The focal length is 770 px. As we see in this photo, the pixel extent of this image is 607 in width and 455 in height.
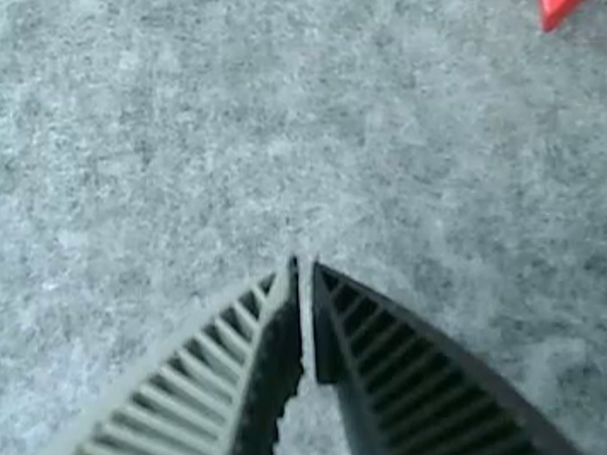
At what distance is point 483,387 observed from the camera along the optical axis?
0.313 feet

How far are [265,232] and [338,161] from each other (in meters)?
0.020

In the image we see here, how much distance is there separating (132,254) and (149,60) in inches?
1.56

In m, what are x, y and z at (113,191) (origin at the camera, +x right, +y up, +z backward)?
(-0.038, 0.007, -0.158)

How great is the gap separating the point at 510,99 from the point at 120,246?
0.267ft

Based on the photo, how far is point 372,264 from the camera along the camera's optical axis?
146 mm

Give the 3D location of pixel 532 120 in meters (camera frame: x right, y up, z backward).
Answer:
(0.043, 0.020, -0.142)

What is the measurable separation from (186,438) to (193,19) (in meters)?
0.093

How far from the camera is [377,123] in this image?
0.483 ft

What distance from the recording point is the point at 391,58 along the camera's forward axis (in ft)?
0.484

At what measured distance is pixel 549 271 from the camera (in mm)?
139

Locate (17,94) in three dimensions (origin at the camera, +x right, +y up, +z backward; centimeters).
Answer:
(-5.9, 2.8, -16.4)

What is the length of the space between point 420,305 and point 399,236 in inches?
0.54

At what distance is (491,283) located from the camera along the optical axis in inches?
5.53

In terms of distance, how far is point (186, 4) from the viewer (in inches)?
6.25

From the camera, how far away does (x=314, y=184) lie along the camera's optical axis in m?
0.149

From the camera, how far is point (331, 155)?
0.148m
